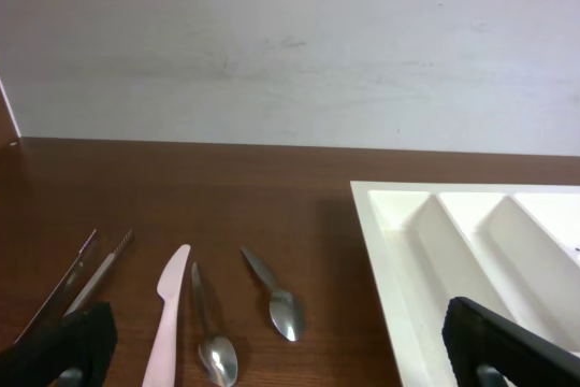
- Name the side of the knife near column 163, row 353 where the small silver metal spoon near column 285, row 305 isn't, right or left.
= left
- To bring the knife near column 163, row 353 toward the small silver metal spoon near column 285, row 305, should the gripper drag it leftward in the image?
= no
